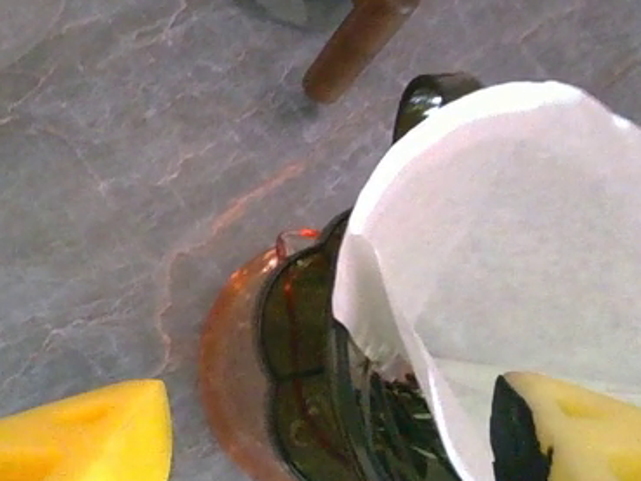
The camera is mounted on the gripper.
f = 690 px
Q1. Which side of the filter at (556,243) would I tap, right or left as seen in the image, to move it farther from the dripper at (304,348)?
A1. left

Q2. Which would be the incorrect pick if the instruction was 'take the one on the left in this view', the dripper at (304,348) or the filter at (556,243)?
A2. the filter

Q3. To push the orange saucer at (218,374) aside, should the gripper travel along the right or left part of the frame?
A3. left

